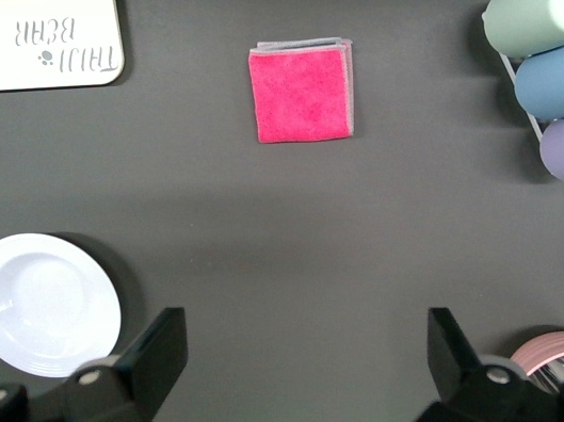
Input: Can you tell how far the pink cloth at (303,88) is from the camera? Round it.
Output: 51 centimeters
Input: What gripper opening do I need for the pink cloth at (303,88)? Round it.
Output: 12 centimeters
Input: Give me the range from the camera to the white plate at (51,315). Round it.
Output: 61 centimeters
